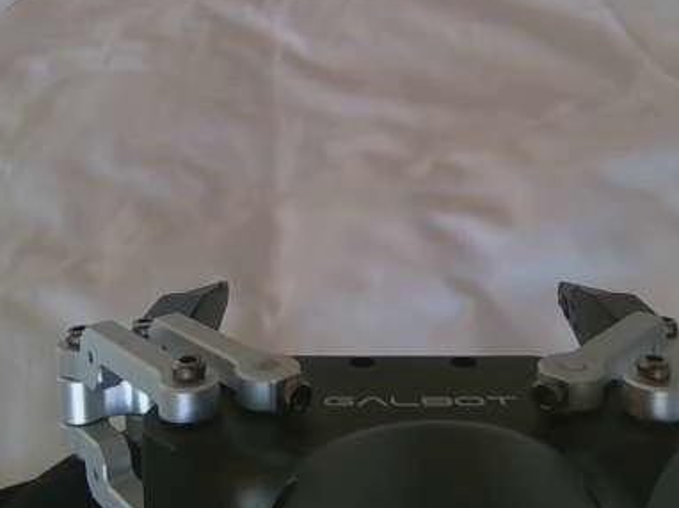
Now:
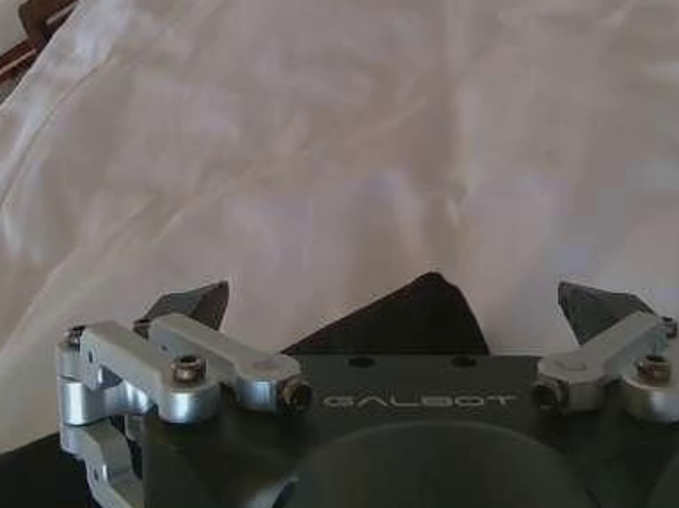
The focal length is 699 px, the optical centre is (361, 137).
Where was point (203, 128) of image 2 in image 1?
[23, 209]
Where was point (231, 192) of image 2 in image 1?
[47, 279]
